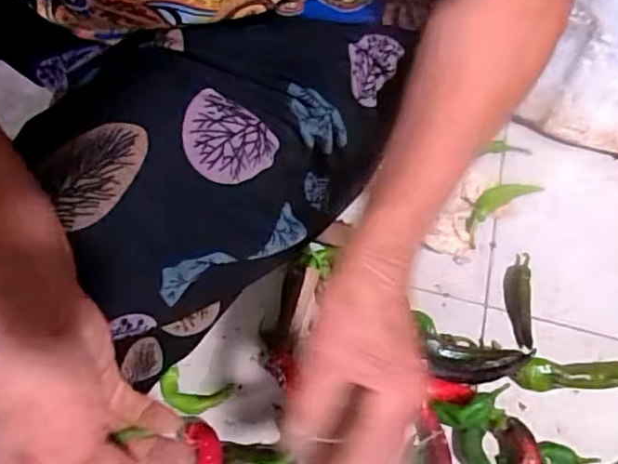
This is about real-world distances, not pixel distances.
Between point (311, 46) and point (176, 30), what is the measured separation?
7.9 centimetres

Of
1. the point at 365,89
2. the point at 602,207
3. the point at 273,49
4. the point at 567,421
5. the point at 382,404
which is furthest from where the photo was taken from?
the point at 602,207

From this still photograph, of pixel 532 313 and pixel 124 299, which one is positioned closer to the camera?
pixel 124 299

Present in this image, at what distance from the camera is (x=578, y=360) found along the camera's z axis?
54.5cm

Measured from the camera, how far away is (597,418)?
0.524m

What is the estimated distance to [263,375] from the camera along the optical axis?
53.5 cm

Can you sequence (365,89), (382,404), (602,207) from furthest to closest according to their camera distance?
(602,207)
(365,89)
(382,404)

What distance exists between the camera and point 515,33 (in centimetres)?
32.2

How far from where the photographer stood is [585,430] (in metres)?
0.514

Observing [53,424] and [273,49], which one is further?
[273,49]

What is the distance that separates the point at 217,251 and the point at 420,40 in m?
0.185

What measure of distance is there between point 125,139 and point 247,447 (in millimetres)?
297

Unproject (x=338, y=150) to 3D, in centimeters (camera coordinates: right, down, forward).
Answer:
(2.0, -5.5, 38.9)

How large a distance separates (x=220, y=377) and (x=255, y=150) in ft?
0.885

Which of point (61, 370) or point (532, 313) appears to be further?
point (532, 313)

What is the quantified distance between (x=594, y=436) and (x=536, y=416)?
53 millimetres

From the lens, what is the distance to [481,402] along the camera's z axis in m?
0.487

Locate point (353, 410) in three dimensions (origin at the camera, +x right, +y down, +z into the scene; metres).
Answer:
(0.024, 0.094, 0.307)

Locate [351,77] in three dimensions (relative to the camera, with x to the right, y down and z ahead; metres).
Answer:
(0.027, -0.099, 0.369)

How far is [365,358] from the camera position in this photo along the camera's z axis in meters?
0.299

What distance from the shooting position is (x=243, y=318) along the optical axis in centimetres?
55.2

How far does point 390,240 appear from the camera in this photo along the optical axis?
31.4 cm
